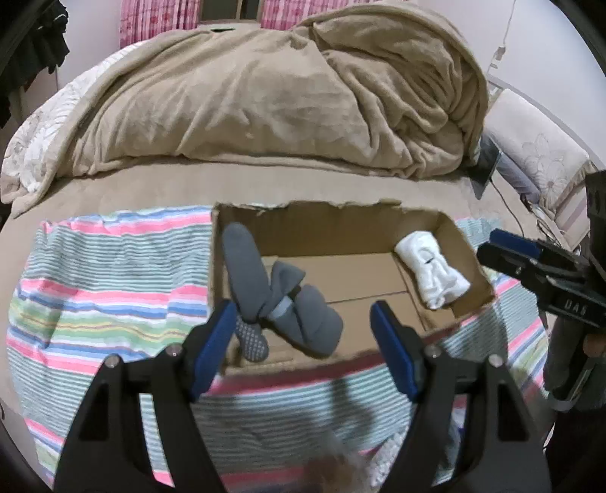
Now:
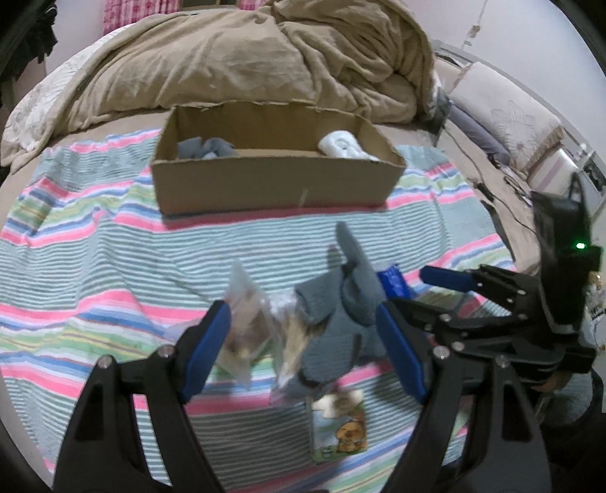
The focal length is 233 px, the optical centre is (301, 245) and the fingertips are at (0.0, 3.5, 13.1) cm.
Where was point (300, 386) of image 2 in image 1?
out of view
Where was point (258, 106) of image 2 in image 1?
[335, 209]
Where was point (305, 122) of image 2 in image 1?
[386, 224]
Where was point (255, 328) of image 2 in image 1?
out of view
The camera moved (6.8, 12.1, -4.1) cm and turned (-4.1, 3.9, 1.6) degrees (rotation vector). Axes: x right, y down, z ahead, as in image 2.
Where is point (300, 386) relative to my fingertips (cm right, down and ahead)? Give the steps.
Match in image 1: out of view, so can't triangulate
Depth by eye: about 13.7 cm
Right of the camera: about 0.0 cm
Down from the camera: about 9.6 cm
Offset = (right, down, depth) - fingertips = (0.0, 9.6, 13.7) - (0.0, 3.5, 13.1) = (0.0, 6.1, 0.6) cm
Between the fingers? no
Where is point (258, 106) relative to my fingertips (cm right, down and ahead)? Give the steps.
Match in image 1: (335, 209)
Lens distortion: too large to triangulate
Depth by eye: about 24.3 cm
Right of the camera: about -5.2 cm
Down from the camera: about -16.8 cm
Offset = (right, down, depth) - fingertips = (-5.2, -16.8, 24.3) - (0.0, 3.5, 13.1) = (-5.2, -20.3, 11.2) cm
Between the fingers? no
